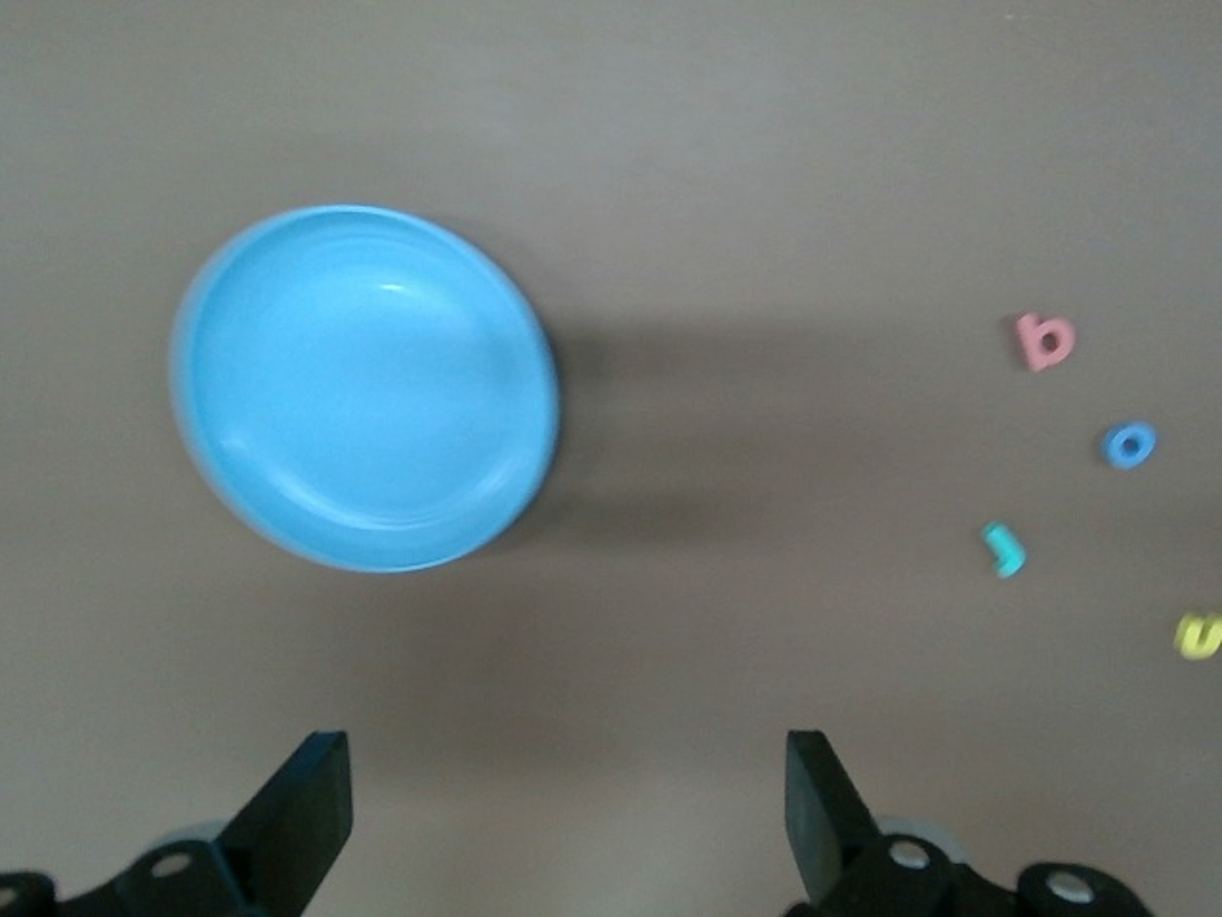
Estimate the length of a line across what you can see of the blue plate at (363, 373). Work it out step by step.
Physical size ≈ 19.6 cm
Edges: (364, 207), (364, 570)
Size in pixels = 570 - 207 = 363 px
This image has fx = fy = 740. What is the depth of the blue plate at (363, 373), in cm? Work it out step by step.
Depth = focal length × physical size / size in pixels = 740 × 19.6 / 363 = 40.0 cm
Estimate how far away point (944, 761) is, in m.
0.492
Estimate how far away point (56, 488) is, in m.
0.432
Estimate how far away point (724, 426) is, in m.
0.420
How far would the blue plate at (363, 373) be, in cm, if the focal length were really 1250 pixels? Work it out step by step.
Depth = focal length × physical size / size in pixels = 1250 × 19.6 / 363 = 67.5 cm
